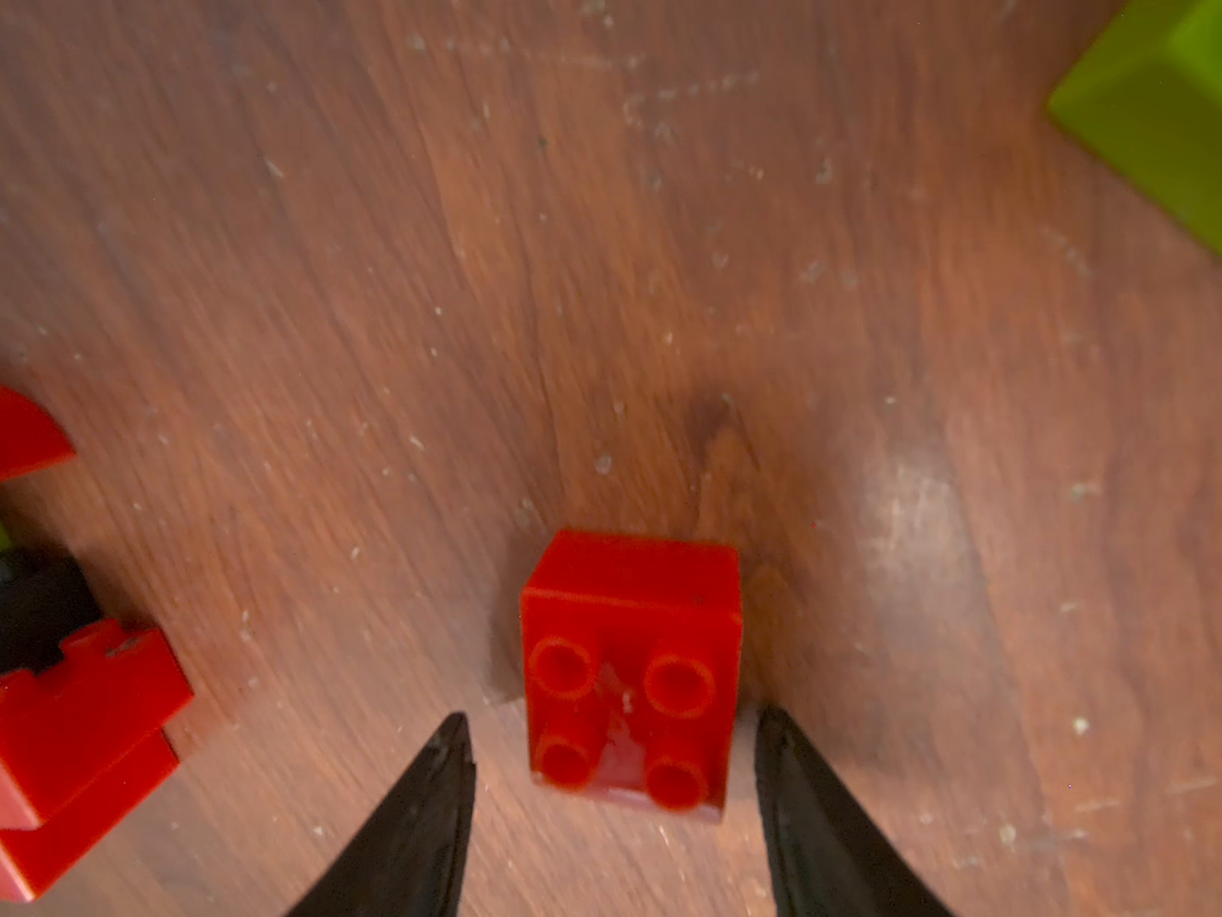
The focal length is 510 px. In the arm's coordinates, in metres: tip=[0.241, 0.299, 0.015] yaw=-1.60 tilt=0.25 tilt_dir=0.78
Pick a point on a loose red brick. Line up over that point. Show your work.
Loose red brick: pixel (630, 667)
Going straight down, the gripper lands at: (622, 743)
Error right in the picture ≈ 0.003 m
Error up in the picture ≈ 0.023 m
Picture right, in the arm's axes = (cos(yaw), sin(yaw)) = (cos(-1.60), sin(-1.60)) = (-0.029, -1.000)
Picture up, in the arm's axes = (-sin(yaw), cos(yaw)) = (1.000, -0.029)
Move = error right × picture right + error up × picture up = 0.003 × (-0.029, -1.000) + 0.023 × (1.000, -0.029) = (0.023, -0.004) m
Goal = tip + move = (0.241, 0.299) + (0.023, -0.004) = (0.264, 0.295) m
Distance to move = √(0.023² + (-0.004)²) = 0.023 m
Lined up before moving (within 0.02 m)? 0.023 ≥ 0.02, so no
